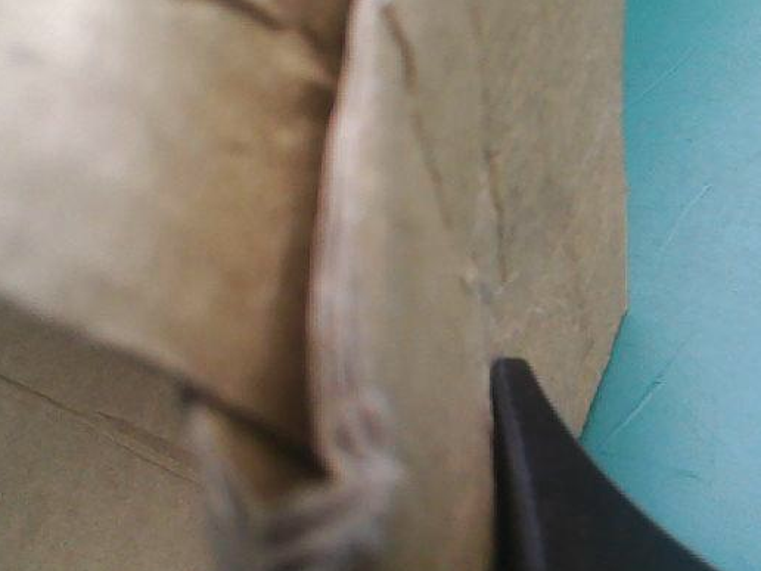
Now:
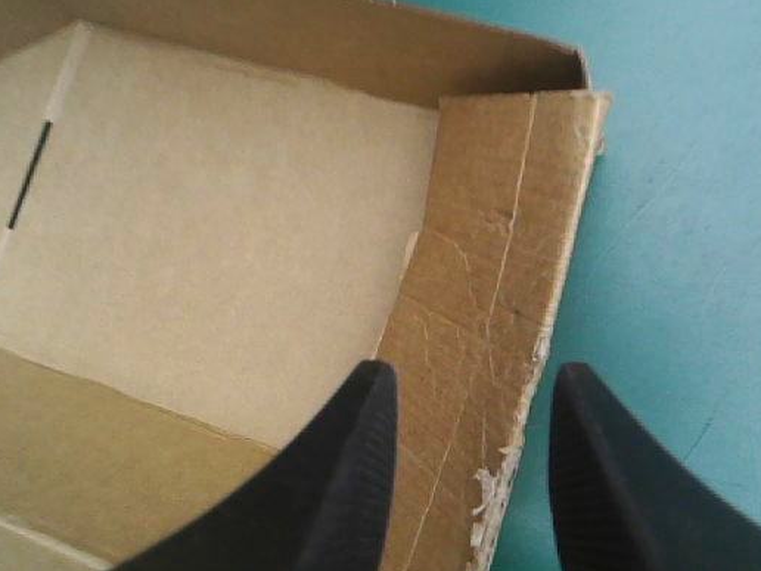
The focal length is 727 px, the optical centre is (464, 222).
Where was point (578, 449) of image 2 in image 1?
on the gripper
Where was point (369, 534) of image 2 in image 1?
on the gripper
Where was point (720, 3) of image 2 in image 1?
out of view
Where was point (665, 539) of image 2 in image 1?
on the gripper
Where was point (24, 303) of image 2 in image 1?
out of view
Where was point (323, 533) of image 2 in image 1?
on the gripper
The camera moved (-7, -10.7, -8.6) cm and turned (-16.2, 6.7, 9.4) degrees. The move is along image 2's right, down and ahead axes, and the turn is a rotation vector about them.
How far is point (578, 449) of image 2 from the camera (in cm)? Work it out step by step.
Same point in image 1: it moves with the camera, so can't triangulate
Depth by eye ≈ 9.7 cm
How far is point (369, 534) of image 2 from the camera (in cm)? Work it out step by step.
Same point in image 1: it moves with the camera, so can't triangulate
Depth by eye ≈ 9.9 cm
